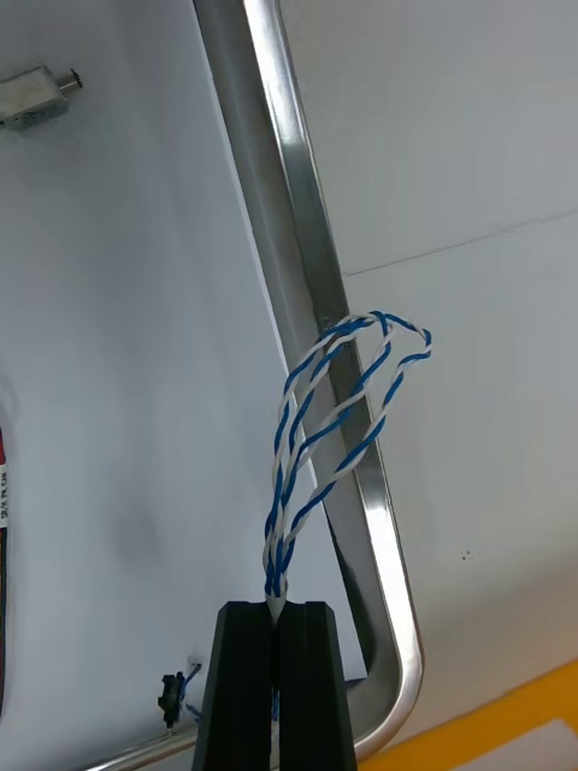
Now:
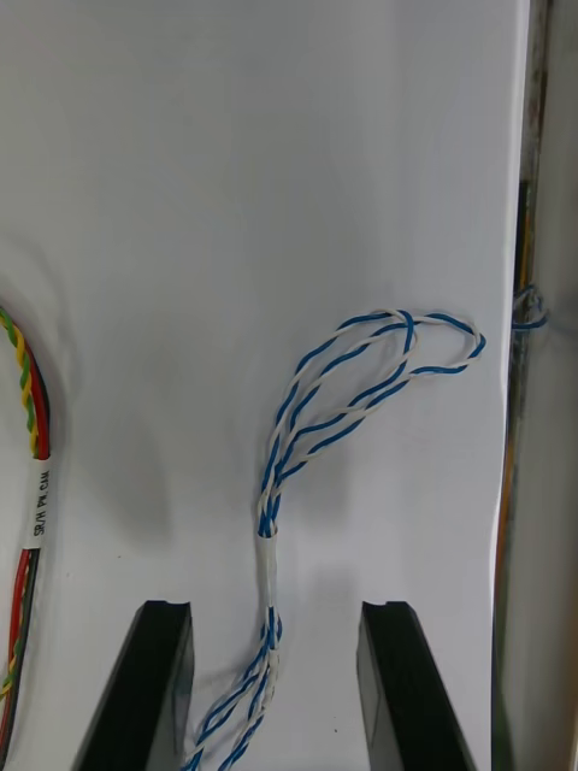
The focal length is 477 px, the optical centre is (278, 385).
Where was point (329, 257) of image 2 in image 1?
[158, 308]
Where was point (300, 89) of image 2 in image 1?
[120, 221]
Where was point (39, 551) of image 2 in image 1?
[6, 530]
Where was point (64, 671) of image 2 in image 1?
[37, 623]
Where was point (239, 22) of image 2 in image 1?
[78, 193]
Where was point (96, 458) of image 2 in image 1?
[36, 459]
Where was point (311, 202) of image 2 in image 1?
[140, 280]
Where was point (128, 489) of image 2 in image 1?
[60, 477]
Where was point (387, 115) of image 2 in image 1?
[173, 225]
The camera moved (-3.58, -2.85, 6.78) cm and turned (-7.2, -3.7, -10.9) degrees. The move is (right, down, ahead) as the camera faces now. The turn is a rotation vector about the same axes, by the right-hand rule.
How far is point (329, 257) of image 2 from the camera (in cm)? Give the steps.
Same point in image 1: (158, 308)
Lens distortion: small
Corrected for the turn = (158, 308) rotated by (7.2, 3.7, 10.9) degrees = (210, 228)
Disparity in x = 210 - 329 = -119 px
Pixels from centre = 210 - 278 = -68 px
Depth = (focal length · move right - pixels from centre · move ahead) / disparity = (477 · (-3.58) - (-68) · 6.78) / (-119) = (-1707.66 - (-461.04)) / (-119) = -1246.62 / (-119) = 10.5 cm
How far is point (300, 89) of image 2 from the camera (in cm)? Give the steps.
Same point in image 1: (120, 221)
Lens distortion: small
Corrected for the turn = (120, 221) rotated by (7.2, 3.7, 10.9) degrees = (186, 129)
Disparity in x = 186 - 300 = -114 px
Pixels from centre = 186 - 278 = -92 px
Depth = (focal length · move right - pixels from centre · move ahead) / disparity = (477 · (-3.58) - (-92) · 6.78) / (-114) = (-1707.66 - (-623.76)) / (-114) = -1083.9 / (-114) = 9.5 cm
